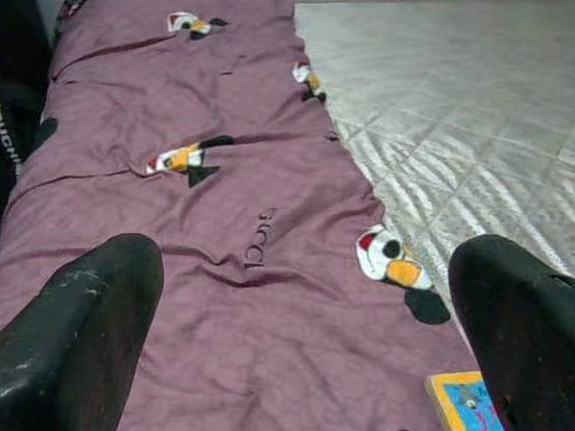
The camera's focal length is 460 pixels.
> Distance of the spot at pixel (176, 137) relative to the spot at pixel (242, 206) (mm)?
Estimated: 200 mm.
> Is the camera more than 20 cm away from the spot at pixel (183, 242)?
Yes.
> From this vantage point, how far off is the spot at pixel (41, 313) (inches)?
Looks like 2.5 in.
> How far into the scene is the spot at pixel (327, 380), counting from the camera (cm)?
Its depth is about 38.4 cm.
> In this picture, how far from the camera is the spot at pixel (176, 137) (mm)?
About 693 mm from the camera.
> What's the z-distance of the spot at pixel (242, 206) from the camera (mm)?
It's 567 mm away.
